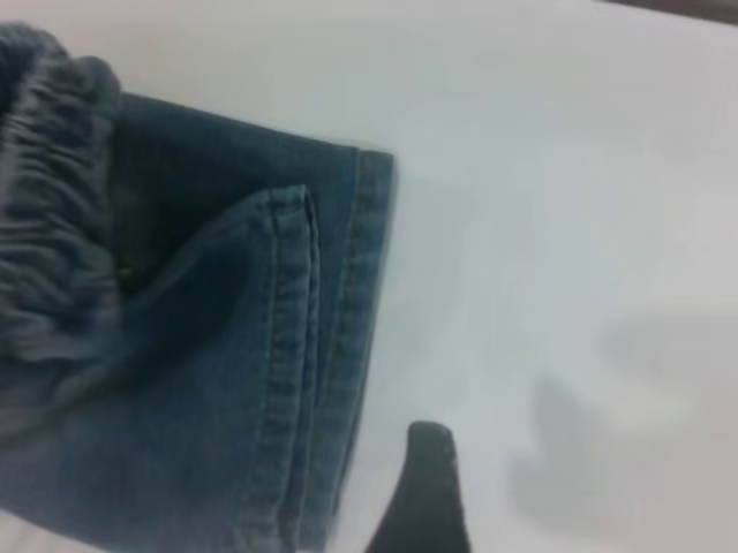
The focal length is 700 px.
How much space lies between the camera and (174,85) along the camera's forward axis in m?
0.399

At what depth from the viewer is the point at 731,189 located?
330 mm

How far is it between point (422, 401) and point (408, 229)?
87 mm

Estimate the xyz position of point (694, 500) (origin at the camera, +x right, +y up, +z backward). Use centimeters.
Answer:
(14.7, -9.6, -31.2)

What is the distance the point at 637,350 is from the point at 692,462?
0.177 feet

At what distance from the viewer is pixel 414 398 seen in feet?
1.134

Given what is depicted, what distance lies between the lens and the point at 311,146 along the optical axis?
37.2cm

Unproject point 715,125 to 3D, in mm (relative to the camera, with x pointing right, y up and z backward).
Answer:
(166, 74, -333)

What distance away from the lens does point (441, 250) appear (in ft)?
1.159

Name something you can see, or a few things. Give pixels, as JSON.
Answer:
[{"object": "hem", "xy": [347, 347]}]

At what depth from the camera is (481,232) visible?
351 mm

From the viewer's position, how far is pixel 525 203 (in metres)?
0.349

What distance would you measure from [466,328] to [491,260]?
0.036 meters

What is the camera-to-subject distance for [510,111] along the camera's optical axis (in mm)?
355

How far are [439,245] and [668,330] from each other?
11.3 cm
